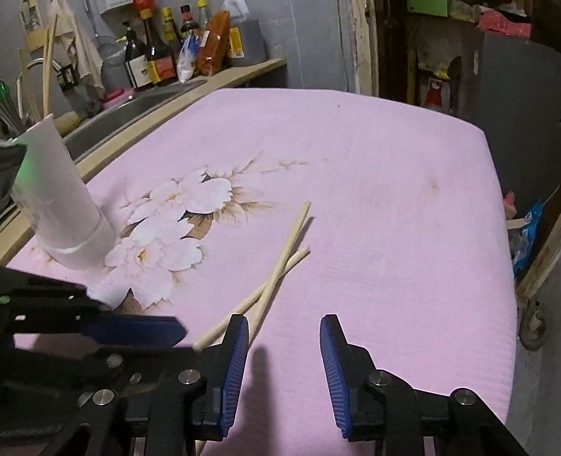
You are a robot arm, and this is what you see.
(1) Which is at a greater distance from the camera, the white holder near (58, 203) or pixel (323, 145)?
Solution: pixel (323, 145)
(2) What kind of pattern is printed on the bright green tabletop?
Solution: The tabletop is pink rather than green, and it has a floral print.
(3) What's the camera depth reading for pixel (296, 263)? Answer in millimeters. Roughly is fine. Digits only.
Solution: 176
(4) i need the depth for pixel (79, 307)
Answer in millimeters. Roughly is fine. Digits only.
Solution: 111
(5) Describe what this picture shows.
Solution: A black gripper reaches over a pink table with a floral print, where two thin wooden sticks lie crossed near a white container, with bottles and a sink in the background.
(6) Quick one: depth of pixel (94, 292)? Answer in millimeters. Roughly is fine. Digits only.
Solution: 177
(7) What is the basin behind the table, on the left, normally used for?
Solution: Washing dishes and hands
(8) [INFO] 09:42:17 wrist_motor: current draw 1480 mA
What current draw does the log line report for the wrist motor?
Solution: The log reports a current draw of 1480 mA.
